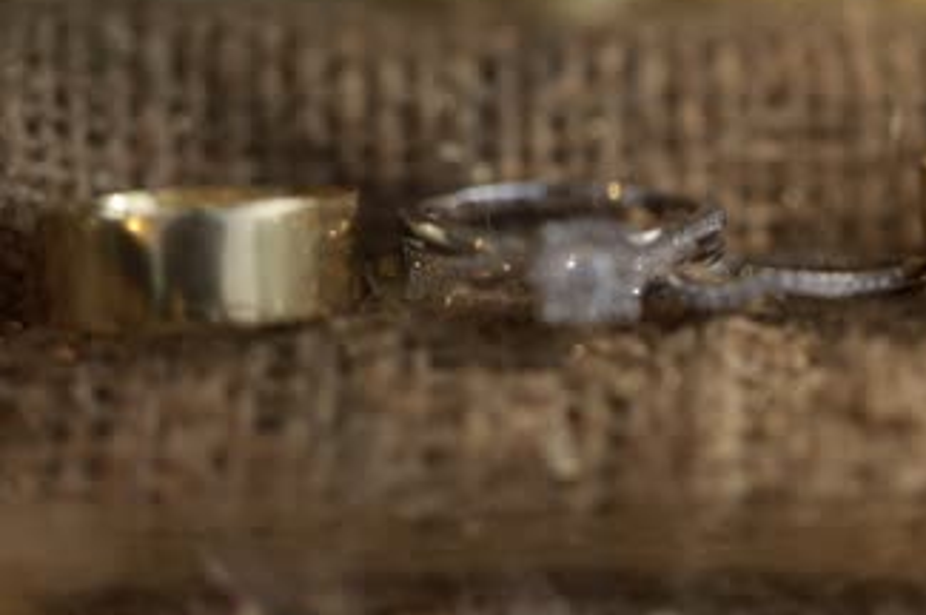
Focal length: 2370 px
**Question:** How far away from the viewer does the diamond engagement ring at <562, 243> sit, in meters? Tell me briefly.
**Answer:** Measured from the camera, the diamond engagement ring at <562, 243> is 0.143 meters away.

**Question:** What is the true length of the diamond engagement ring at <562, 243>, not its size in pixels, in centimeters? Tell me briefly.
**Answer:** The longest side of the diamond engagement ring at <562, 243> is approximately 2.0 centimeters.

